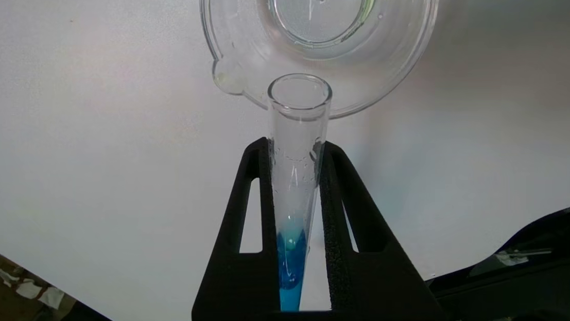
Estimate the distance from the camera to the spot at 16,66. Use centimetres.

The spot at 16,66 sits about 20.7 centimetres away.

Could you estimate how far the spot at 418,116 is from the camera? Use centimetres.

Maybe 18.9 centimetres.

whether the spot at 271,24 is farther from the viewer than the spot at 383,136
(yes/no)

No

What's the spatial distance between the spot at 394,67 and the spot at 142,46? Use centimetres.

Looks like 14.1 centimetres.

